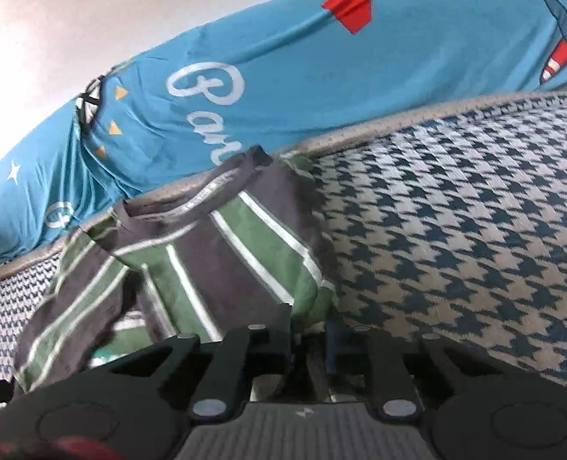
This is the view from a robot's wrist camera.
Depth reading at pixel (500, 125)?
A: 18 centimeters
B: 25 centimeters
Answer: B
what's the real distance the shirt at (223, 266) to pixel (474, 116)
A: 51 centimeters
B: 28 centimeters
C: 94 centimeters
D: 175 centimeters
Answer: B
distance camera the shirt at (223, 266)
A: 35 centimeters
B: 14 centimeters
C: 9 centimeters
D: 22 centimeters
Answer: D
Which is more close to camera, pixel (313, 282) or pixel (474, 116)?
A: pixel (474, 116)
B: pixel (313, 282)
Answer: B
